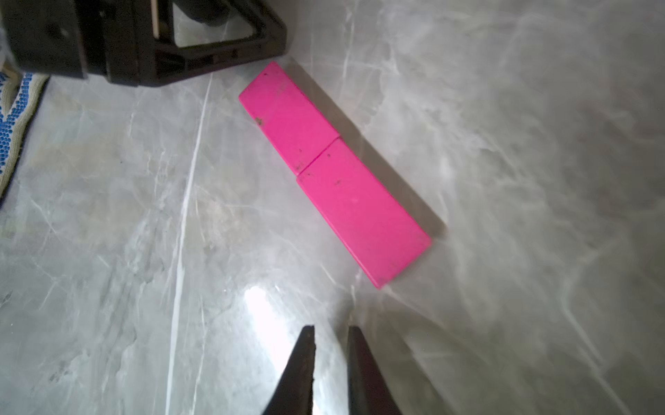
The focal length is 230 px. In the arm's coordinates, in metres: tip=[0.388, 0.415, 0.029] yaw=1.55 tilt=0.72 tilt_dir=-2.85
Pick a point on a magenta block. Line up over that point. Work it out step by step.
Magenta block: at (382, 235)
Spot straight below the gripper: (340, 330)
Gap right in the picture ≈ 0.021 m
Gap up in the picture ≈ 0.039 m
Picture right, in the arm's axes = (cos(yaw), sin(yaw)) = (cos(1.55), sin(1.55)) = (0.021, 1.000)
Picture up, in the arm's axes = (-sin(yaw), cos(yaw)) = (-1.000, 0.021)
Move = gap right · picture right + gap up · picture up = 0.021 · (0.021, 1.000) + 0.039 · (-1.000, 0.021) = (-0.039, 0.022) m
Target = tip + move = (0.388, 0.415) + (-0.039, 0.022) = (0.349, 0.437) m
Length of the move = √((-0.039)² + 0.022²) = 0.045 m
Already lined up (within 0.02 m)? 0.045 ≥ 0.02, so no
